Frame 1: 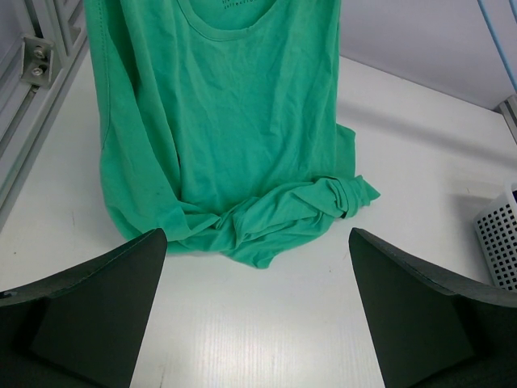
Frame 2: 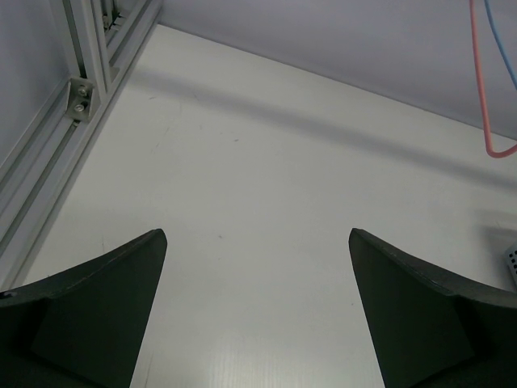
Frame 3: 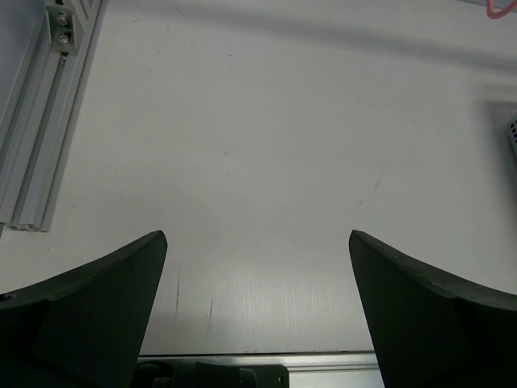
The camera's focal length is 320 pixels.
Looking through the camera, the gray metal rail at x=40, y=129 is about 395 mm away.
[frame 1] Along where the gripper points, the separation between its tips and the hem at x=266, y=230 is 147 mm.
